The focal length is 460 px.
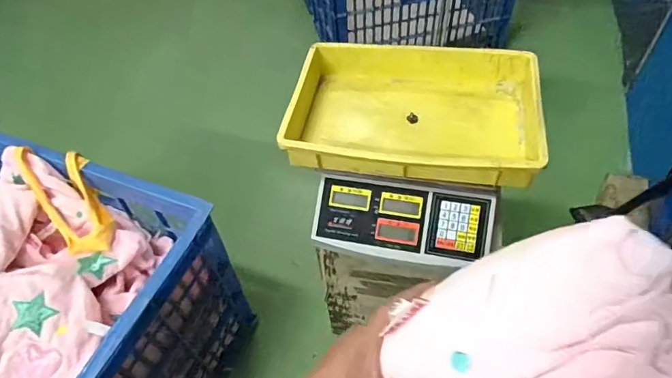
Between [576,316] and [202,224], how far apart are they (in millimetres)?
571

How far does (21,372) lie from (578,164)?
1.52m

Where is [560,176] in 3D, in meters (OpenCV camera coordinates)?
(0.745, -0.042, 1.520)

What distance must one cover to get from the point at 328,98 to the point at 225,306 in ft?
1.56

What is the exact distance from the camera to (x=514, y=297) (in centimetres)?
32.9

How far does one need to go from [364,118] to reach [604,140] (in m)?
1.03

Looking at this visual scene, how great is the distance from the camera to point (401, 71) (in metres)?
0.80

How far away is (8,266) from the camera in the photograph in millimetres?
806

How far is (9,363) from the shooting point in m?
0.67

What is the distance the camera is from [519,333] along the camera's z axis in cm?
31.7

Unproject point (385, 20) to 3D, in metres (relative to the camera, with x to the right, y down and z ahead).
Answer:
(0.157, -0.536, 1.458)

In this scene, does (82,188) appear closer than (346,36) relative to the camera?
Yes

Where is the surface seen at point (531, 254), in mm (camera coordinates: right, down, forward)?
(146, 49, 342)

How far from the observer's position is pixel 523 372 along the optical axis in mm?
309

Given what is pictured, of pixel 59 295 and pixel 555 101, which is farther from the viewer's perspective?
pixel 555 101

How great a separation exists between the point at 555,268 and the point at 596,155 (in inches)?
51.01

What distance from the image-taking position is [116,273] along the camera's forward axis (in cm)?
78.5

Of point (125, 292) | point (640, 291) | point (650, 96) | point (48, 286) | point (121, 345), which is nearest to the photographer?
point (640, 291)

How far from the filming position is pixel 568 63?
1454mm

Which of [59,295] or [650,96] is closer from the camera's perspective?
[59,295]

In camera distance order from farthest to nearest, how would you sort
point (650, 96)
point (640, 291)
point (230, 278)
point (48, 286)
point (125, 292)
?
point (650, 96), point (230, 278), point (125, 292), point (48, 286), point (640, 291)

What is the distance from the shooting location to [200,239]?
2.465 ft

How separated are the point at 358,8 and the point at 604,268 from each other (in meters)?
1.27
